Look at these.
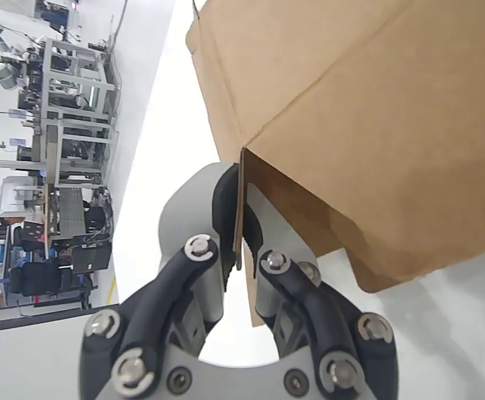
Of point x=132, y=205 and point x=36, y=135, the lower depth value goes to point x=132, y=205.
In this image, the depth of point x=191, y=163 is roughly 0.27 meters.
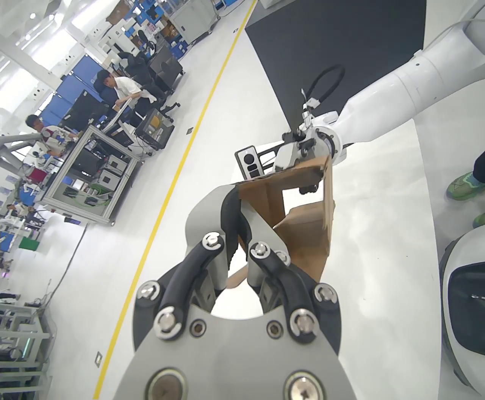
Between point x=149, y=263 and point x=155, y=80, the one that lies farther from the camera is point x=155, y=80.
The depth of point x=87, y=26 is 5.17 meters.
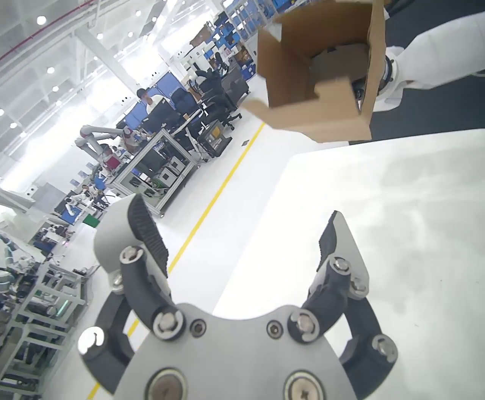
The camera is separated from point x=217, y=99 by 3.56 meters.
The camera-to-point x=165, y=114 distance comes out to 2.91 meters.
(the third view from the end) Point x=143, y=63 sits 2.57 meters from the camera.
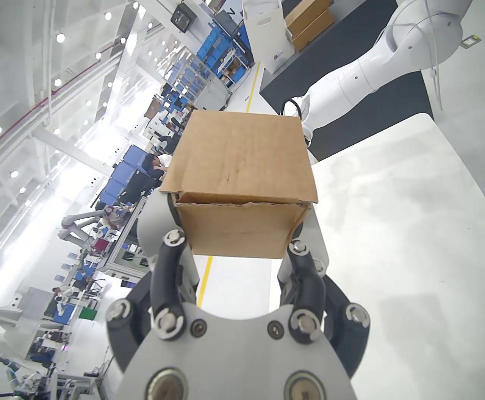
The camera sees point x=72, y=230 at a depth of 2.65 meters.
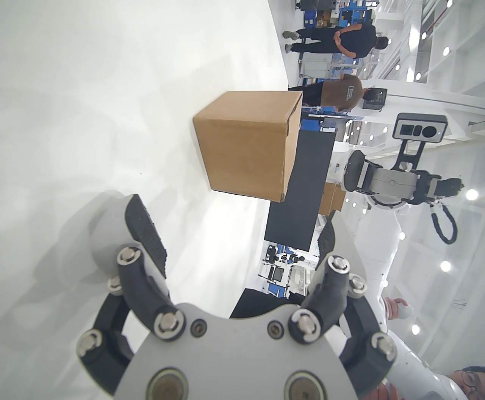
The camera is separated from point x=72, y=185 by 0.08 meters.
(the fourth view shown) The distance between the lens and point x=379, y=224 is 0.49 meters.
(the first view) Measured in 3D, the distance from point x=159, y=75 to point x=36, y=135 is 4.19 meters.
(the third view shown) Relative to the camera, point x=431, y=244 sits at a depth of 0.34 meters.
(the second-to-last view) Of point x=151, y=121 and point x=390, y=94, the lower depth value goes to point x=390, y=94.
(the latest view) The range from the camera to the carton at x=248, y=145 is 0.15 meters.
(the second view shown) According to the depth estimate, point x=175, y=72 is 3.88 meters from the camera.
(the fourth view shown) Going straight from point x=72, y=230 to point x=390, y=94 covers 3.93 meters.
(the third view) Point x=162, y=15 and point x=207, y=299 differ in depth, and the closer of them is point x=207, y=299.
